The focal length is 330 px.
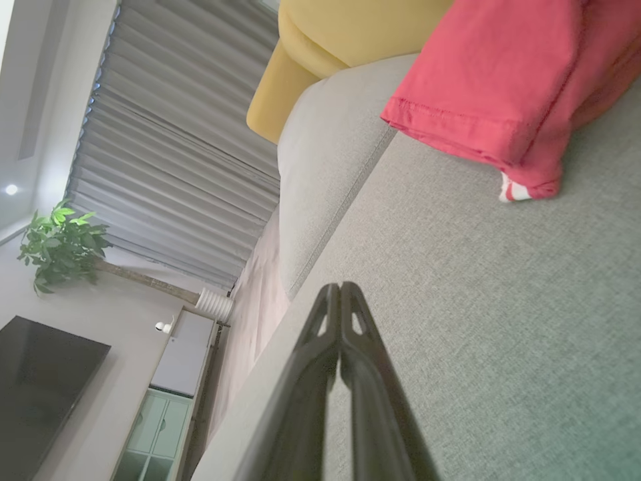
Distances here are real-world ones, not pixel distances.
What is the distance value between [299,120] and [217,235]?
2.65m

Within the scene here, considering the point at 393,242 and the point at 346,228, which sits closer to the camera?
the point at 393,242

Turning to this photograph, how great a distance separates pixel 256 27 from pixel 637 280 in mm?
3775

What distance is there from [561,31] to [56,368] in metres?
3.08

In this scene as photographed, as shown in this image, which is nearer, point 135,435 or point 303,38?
point 303,38

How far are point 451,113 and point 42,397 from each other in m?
2.89

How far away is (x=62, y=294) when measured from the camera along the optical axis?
2.96m

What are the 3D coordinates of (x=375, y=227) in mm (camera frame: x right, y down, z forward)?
(52, -12, 311)

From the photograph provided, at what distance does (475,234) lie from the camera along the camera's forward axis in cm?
19.0

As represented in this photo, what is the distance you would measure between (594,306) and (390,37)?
0.79 meters

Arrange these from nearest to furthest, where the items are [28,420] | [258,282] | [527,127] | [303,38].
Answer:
[527,127], [303,38], [28,420], [258,282]

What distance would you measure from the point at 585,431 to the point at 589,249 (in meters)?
0.07

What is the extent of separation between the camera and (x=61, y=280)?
308.0cm

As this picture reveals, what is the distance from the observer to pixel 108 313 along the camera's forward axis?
3038mm

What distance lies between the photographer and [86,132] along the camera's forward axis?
3.45 m

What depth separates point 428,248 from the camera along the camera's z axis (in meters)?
0.22

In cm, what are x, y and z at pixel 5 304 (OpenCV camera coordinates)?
(-251.5, 51.1, 261.0)

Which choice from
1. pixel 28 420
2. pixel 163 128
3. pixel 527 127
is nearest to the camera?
pixel 527 127

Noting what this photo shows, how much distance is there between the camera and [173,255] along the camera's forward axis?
4.05 metres

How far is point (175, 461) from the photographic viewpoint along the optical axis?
192.7 cm

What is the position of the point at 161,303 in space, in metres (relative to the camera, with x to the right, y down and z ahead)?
(-1.655, 0.660, 3.447)

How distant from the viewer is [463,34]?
0.616 feet
